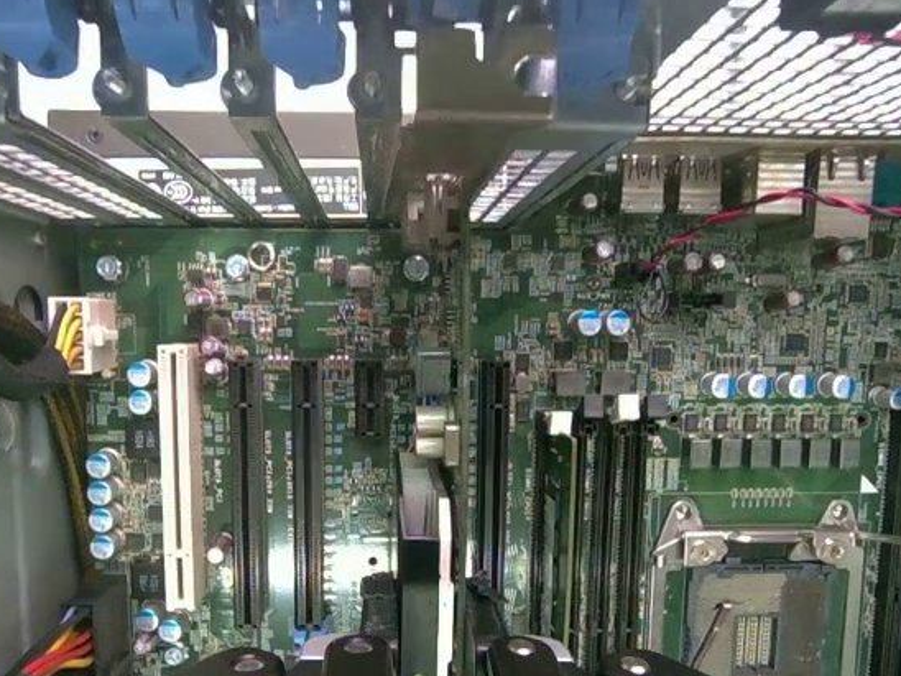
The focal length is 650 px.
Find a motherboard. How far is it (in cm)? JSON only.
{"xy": [656, 443], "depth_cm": 22.0}
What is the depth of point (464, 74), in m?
0.101
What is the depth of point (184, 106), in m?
0.104
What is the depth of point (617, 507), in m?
0.220
